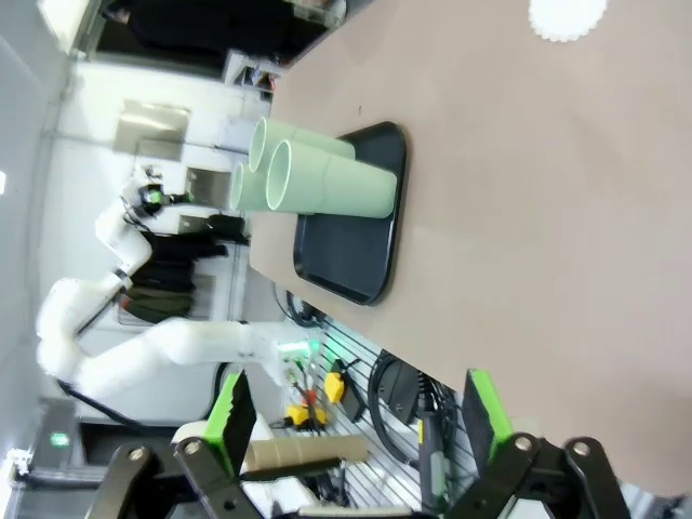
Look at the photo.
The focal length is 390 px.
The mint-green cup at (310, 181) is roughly 7.4 cm across.
